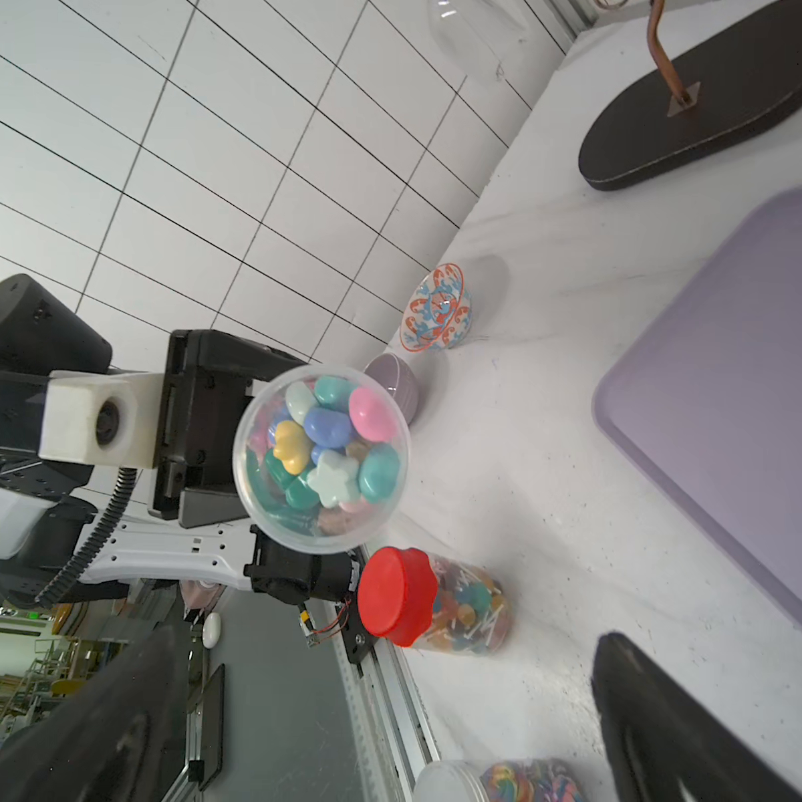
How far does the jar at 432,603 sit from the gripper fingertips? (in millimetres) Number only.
284
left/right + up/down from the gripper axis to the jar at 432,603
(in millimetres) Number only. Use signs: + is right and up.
(39, -206)
